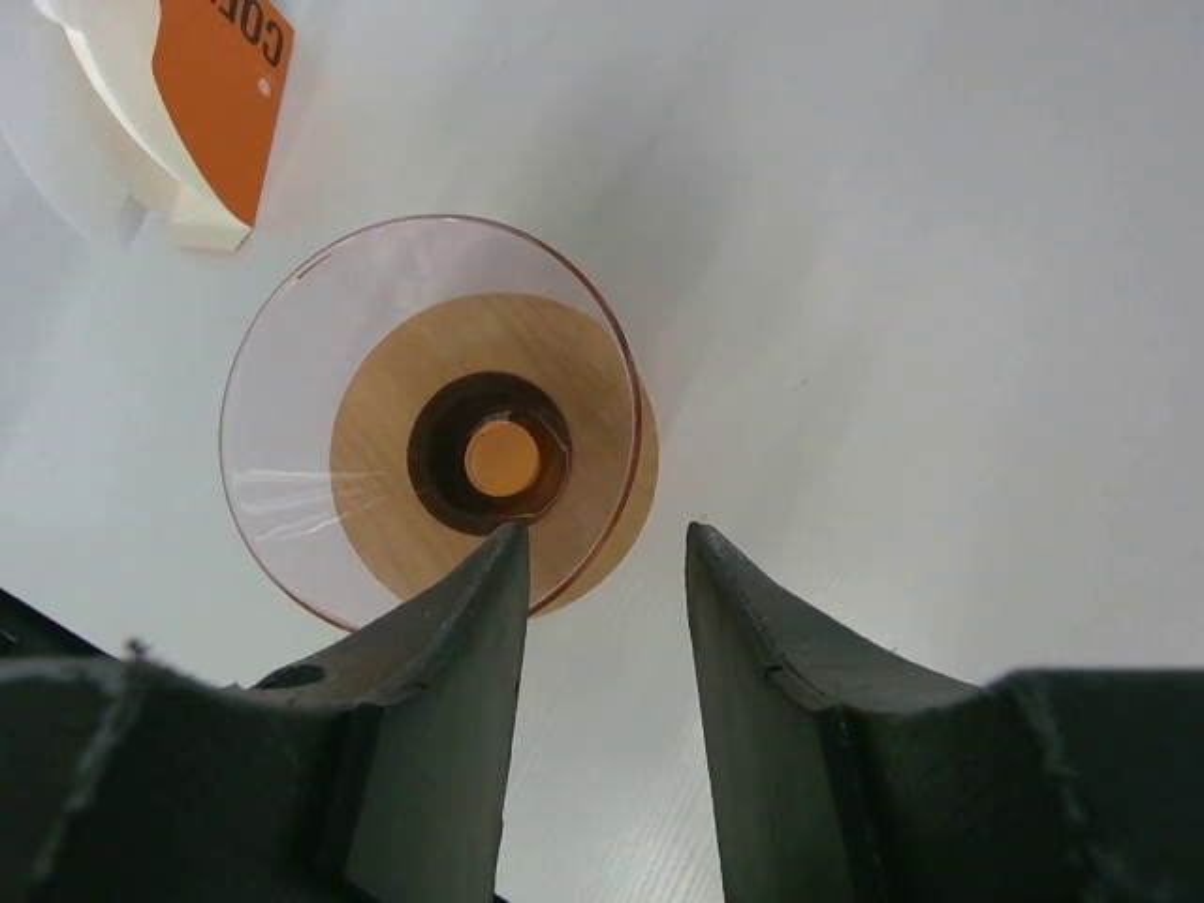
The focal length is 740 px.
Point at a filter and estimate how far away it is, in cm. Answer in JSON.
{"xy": [433, 390], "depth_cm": 26.8}
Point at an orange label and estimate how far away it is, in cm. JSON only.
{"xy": [222, 51], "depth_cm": 39.4}
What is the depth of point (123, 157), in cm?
39.7
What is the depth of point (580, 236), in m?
0.419
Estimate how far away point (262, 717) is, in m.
0.042
